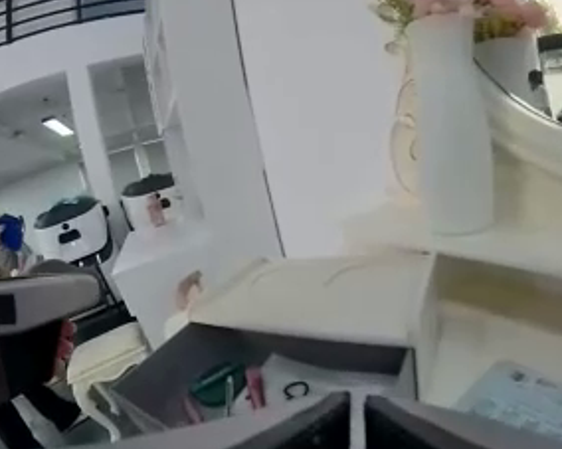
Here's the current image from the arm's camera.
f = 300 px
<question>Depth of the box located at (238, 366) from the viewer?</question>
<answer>292 mm</answer>
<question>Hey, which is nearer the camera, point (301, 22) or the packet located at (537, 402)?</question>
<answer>the packet located at (537, 402)</answer>
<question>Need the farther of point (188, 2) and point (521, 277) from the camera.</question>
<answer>point (188, 2)</answer>
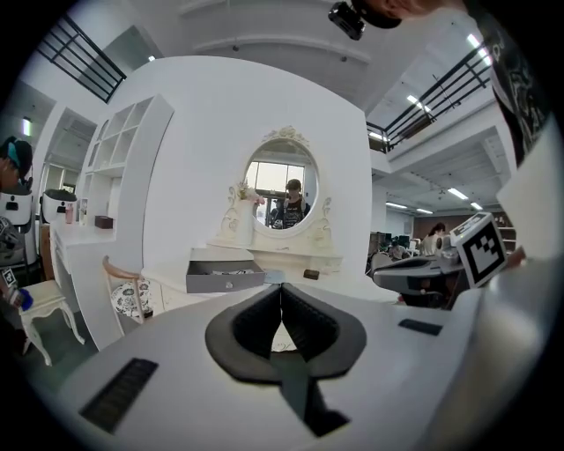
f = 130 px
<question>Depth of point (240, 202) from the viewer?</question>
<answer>685 mm</answer>
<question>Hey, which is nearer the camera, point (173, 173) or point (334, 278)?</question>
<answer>point (334, 278)</answer>
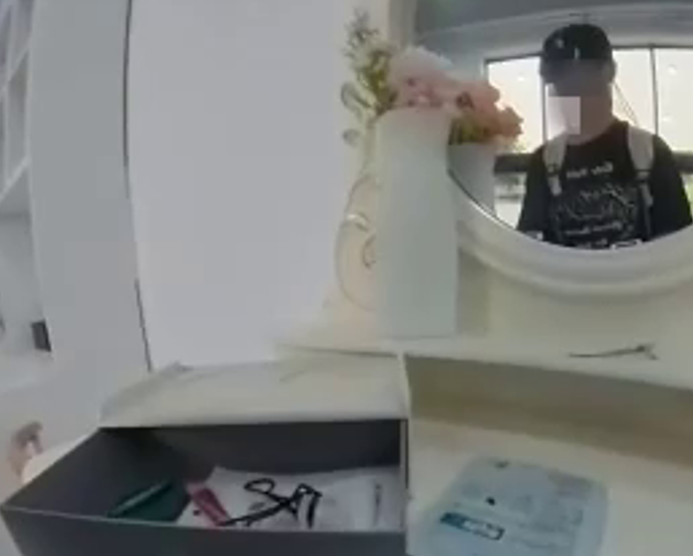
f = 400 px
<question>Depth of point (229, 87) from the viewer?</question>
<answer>762 mm</answer>
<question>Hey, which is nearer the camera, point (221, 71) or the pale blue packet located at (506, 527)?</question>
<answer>the pale blue packet located at (506, 527)</answer>
